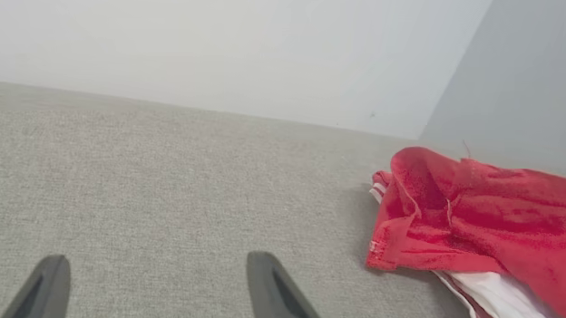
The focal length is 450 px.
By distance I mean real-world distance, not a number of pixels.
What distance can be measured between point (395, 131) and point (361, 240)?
0.545 metres

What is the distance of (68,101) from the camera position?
42.1 centimetres

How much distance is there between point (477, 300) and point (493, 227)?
5.2cm

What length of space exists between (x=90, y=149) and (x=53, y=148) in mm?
29

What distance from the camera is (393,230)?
11.81 inches

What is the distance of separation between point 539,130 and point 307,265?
54.8 centimetres

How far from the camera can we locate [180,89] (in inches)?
26.98

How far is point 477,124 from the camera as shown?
31.93 inches

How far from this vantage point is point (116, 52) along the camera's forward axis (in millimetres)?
626

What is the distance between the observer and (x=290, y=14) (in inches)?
27.02

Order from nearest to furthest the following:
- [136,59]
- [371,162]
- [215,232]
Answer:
1. [215,232]
2. [371,162]
3. [136,59]

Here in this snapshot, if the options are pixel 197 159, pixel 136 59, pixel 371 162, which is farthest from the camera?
pixel 136 59

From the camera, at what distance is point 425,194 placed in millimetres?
325

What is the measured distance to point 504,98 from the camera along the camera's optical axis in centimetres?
76.6

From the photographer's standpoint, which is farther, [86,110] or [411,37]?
[411,37]

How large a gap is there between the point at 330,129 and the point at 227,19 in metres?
0.263

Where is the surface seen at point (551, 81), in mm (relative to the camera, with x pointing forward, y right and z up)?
(707, 353, 104)

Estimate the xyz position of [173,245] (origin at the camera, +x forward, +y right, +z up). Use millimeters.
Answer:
(268, -67, -53)

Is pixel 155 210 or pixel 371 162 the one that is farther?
pixel 371 162

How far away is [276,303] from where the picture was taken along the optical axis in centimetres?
8.6

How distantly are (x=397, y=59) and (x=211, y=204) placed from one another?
21.61 inches

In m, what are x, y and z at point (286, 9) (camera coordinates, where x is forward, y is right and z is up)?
(0.682, 0.001, 0.219)

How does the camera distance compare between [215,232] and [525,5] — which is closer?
[215,232]
